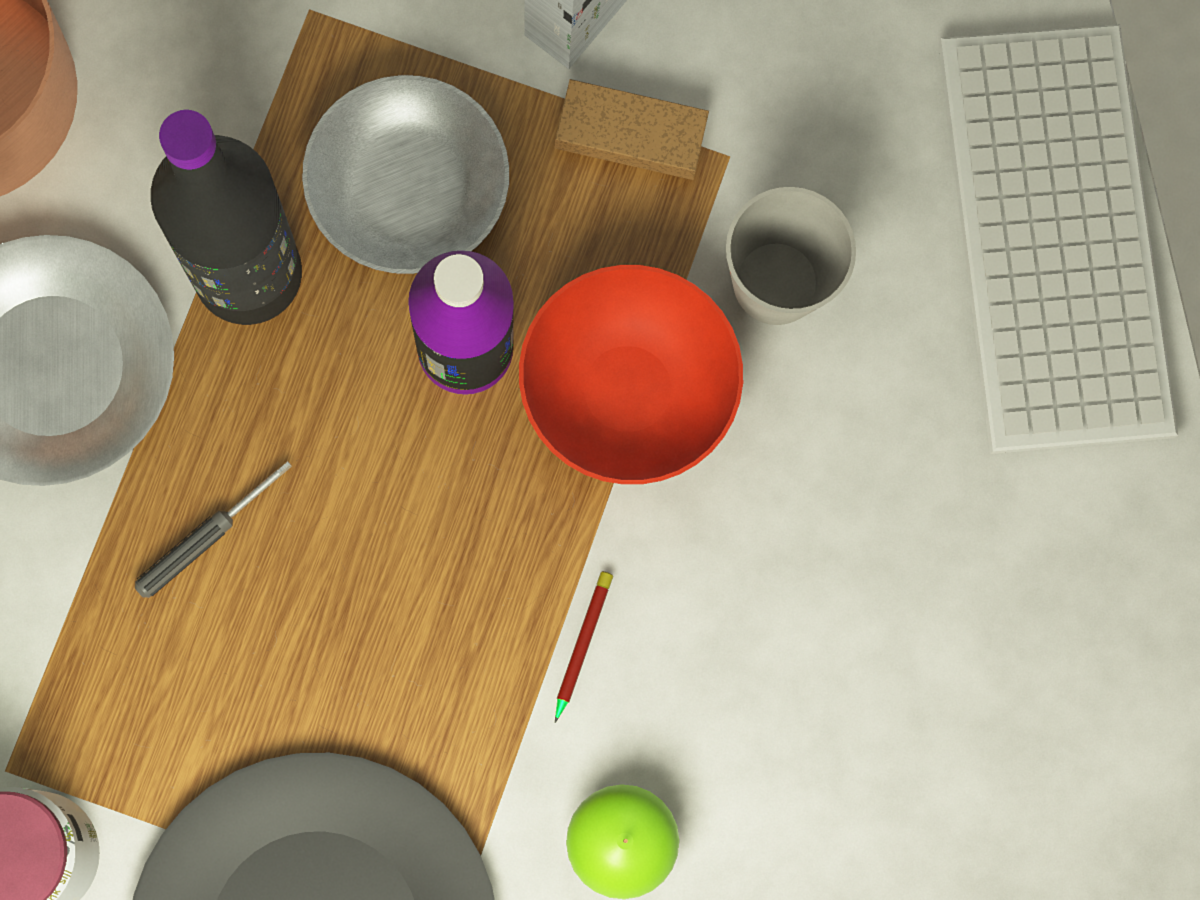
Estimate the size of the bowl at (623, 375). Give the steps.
Real size ≈ 15.0 cm
Edge pixels: (519, 375), (742, 375)
Size in pixels = 742 - 519 = 223 px
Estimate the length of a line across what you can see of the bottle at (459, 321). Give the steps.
Real size ≈ 6.4 cm
Edge pixels: (412, 324), (513, 319)
Size in pixels = √((513 - 412)² + (324 - 319)²) = 101 px
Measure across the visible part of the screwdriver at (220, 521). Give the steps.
Real size ≈ 13.3 cm
Edge pixels: (138, 592), (289, 463)
Size in pixels = √((289 - 138)² + (592 - 463)²) = 199 px
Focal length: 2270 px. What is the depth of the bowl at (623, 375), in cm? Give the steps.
Depth = focal length × real size / size in pixels = 2270 × 15.0 / 223 = 152.7 cm
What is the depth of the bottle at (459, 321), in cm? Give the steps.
Depth = focal length × real size / size in pixels = 2270 × 6.4 / 101 = 143.8 cm
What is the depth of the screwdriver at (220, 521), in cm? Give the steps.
Depth = focal length × real size / size in pixels = 2270 × 13.3 / 199 = 151.7 cm
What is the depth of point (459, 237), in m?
1.58
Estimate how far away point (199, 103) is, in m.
1.60
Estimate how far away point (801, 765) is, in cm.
153.4
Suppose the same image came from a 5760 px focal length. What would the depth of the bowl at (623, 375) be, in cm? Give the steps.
Depth = focal length × real size / size in pixels = 5760 × 15.0 / 223 = 387.4 cm
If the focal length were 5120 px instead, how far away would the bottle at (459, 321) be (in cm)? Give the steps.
Depth = focal length × real size / size in pixels = 5120 × 6.4 / 101 = 324.4 cm
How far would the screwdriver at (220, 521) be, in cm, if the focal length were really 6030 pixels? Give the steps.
Depth = focal length × real size / size in pixels = 6030 × 13.3 / 199 = 403.0 cm
